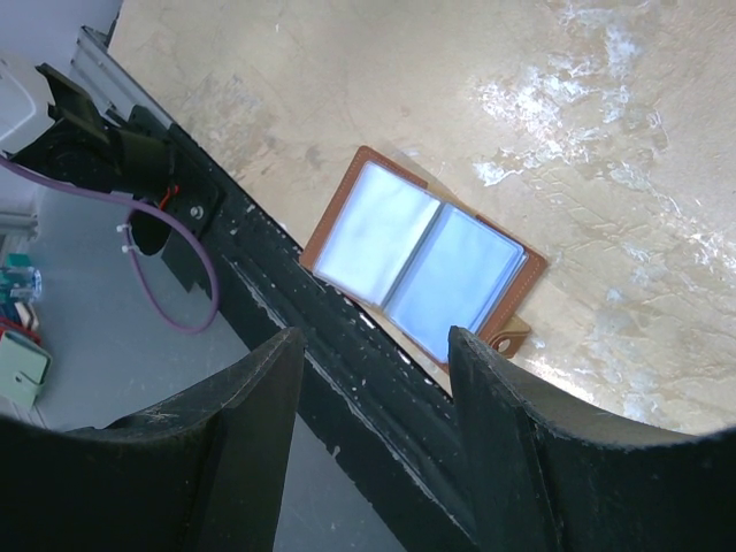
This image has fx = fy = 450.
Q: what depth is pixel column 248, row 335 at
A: approx. 0.43 meters
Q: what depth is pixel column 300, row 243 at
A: approx. 0.40 meters
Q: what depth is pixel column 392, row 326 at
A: approx. 0.35 meters
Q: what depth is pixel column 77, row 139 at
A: approx. 0.38 meters
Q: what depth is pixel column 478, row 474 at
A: approx. 0.10 meters
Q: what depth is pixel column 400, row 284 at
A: approx. 0.33 meters
